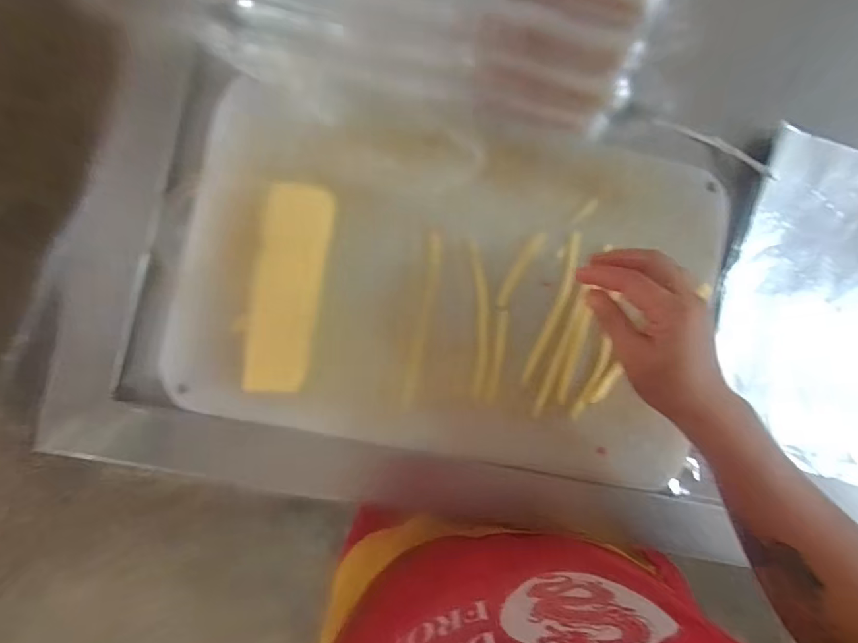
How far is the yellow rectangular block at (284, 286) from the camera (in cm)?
37.2
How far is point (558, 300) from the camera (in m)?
0.405
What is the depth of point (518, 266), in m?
0.403
